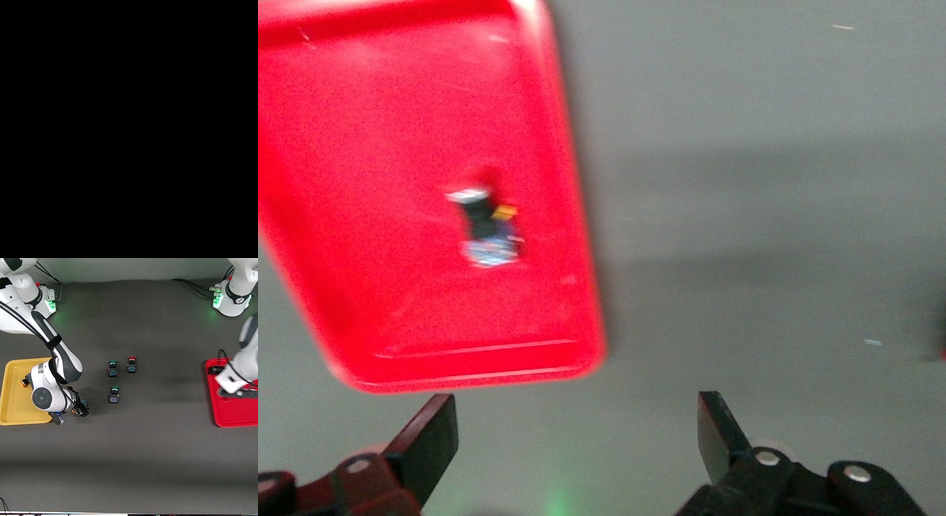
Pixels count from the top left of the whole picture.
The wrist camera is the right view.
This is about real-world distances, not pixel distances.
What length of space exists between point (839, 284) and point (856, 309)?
3.6 centimetres

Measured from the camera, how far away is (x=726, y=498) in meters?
0.08

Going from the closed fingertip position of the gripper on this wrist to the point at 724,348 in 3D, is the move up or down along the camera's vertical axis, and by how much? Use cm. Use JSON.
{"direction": "down", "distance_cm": 2.4}

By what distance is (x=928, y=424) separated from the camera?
1.500 feet

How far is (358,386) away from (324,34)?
0.31 m

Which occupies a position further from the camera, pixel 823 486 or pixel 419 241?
pixel 419 241

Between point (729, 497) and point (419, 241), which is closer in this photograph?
point (729, 497)

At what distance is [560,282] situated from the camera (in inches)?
15.29

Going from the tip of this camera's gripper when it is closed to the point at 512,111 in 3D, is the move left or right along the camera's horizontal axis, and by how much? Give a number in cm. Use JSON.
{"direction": "left", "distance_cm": 6.2}

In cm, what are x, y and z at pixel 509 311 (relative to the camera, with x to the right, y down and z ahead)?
(-9.2, 4.7, 40.5)

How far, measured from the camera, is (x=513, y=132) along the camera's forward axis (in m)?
0.33

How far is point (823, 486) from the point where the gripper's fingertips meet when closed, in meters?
0.09

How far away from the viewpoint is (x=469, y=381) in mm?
408

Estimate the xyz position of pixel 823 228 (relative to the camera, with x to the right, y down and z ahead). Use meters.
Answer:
(0.189, -0.030, 0.360)

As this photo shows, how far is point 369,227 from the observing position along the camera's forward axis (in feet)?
1.21

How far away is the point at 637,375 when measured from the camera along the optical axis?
1.429 feet

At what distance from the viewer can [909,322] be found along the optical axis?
0.40 m

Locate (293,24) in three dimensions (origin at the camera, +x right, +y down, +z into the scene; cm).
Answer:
(-21.9, -16.7, 29.1)

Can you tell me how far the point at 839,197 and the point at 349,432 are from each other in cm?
57.4

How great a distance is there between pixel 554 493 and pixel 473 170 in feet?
1.35

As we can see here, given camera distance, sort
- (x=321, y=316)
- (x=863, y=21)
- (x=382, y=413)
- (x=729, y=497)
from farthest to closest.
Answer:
(x=382, y=413), (x=321, y=316), (x=863, y=21), (x=729, y=497)

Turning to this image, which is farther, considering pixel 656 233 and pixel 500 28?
pixel 656 233

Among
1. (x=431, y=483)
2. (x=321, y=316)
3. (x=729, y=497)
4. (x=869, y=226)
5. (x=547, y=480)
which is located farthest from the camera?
(x=547, y=480)

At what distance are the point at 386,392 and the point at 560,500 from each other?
263mm

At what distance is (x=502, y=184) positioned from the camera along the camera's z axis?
0.35m

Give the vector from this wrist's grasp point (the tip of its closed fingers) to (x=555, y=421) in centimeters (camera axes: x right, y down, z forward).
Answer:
(-4.6, 11.6, 30.4)

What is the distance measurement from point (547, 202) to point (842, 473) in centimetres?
29.6
